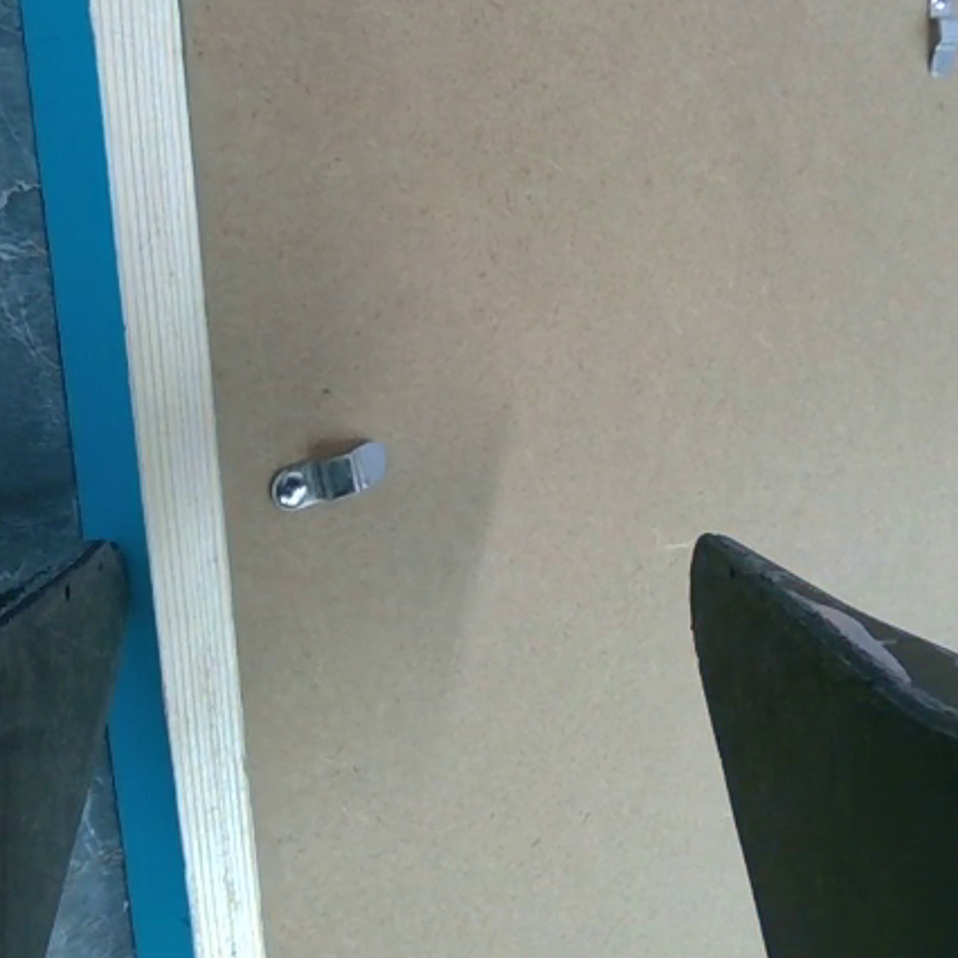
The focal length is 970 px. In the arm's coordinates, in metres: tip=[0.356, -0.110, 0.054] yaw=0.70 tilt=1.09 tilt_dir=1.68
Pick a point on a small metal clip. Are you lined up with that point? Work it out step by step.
Small metal clip: pixel (333, 477)
Where the gripper would land if lowered straight down: (282, 543)
Error right in the picture ≈ 0.008 m
Error up in the picture ≈ 0.011 m
Picture right, in the arm's axes = (cos(yaw), sin(yaw)) = (cos(0.70), sin(0.70)) = (0.765, 0.644)
Picture up, in the arm's axes = (-sin(yaw), cos(yaw)) = (-0.644, 0.765)
Move = error right * picture right + error up * picture up = 0.008 * (0.765, 0.644) + 0.011 * (-0.644, 0.765) = (-0.001, 0.014) m
New position = tip + move = (0.356, -0.110) + (-0.001, 0.014) = (0.355, -0.096) m
Length of the move = sqrt((-0.001)^2 + 0.014^2) = 0.014 m
Lined up (within 0.02 m)? 0.014 < 0.02, so yes
